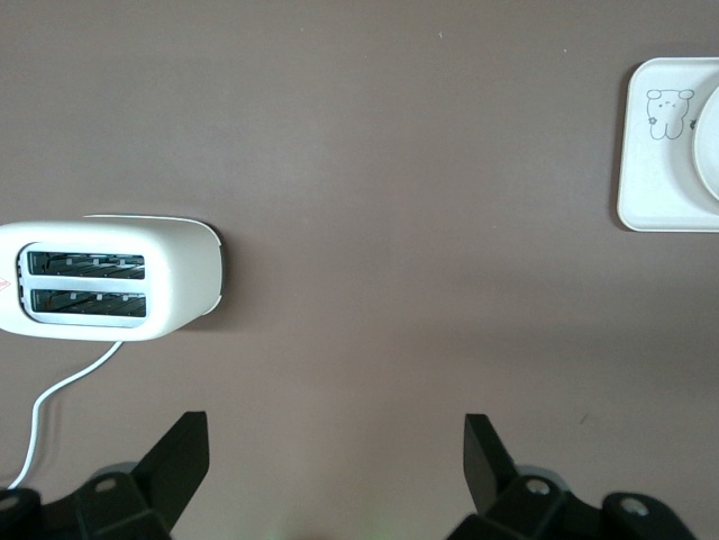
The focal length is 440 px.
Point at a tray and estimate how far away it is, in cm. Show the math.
Location: (652, 158)
Edge pixels: (667, 57), (667, 231)
Span in pixels = 231 - 57 = 174 px
Actual span ≈ 22.3 cm
Distance from the camera = focal length * actual span / span in pixels = 440 * 22.3 / 174 = 56.4 cm
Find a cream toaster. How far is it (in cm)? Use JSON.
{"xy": [107, 277], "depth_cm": 48.0}
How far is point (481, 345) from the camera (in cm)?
62.5
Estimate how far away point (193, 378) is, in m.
0.65
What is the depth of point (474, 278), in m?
0.61
